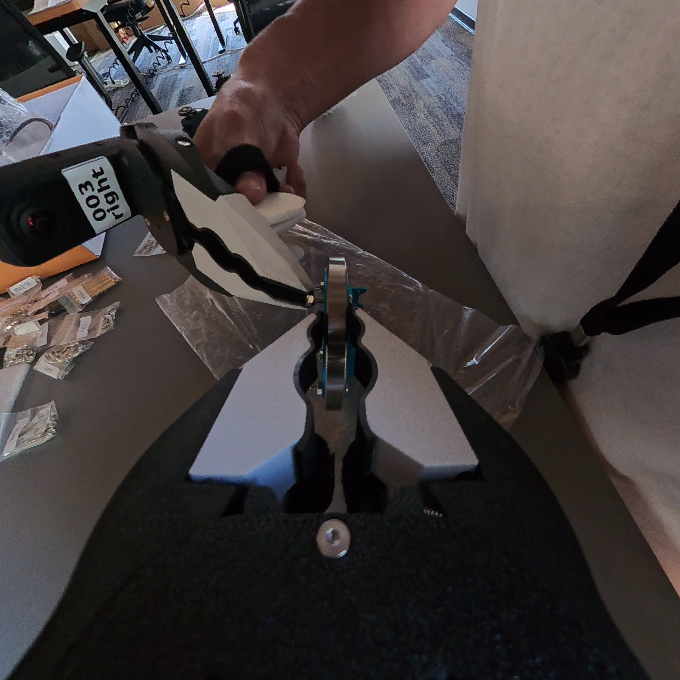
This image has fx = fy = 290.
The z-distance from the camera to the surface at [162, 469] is 6.4 cm.
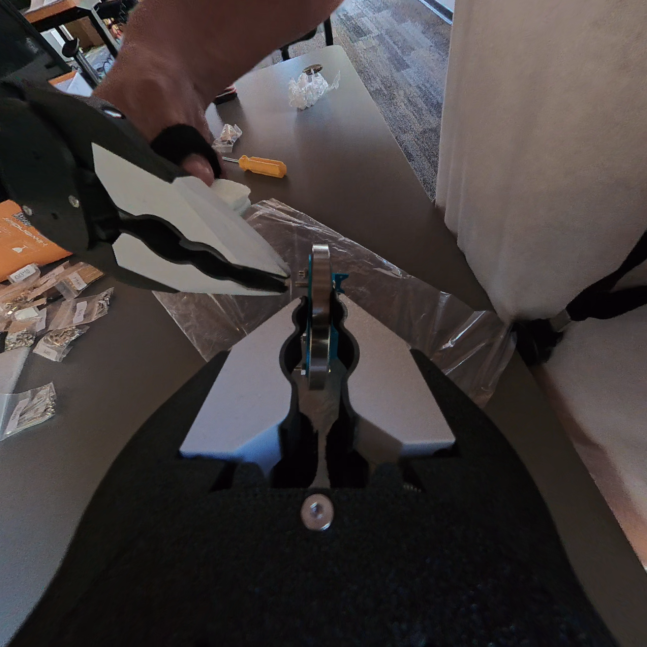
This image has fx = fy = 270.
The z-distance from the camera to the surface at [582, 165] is 12.2 cm.
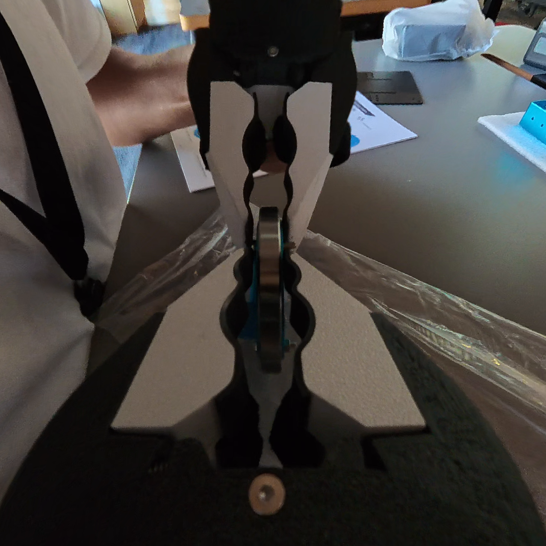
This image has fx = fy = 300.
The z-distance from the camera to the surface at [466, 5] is 52.2 cm.
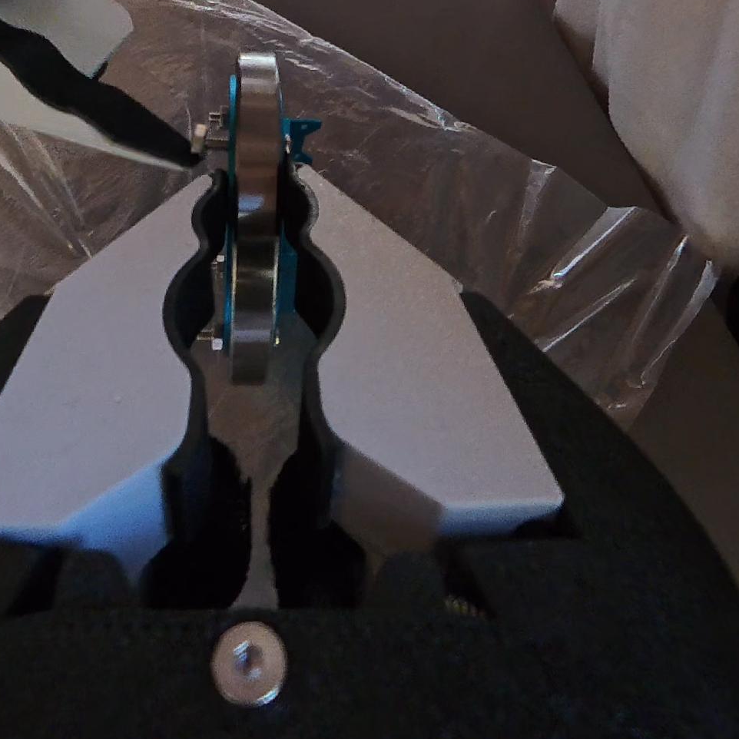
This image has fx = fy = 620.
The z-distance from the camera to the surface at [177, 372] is 8.0 cm.
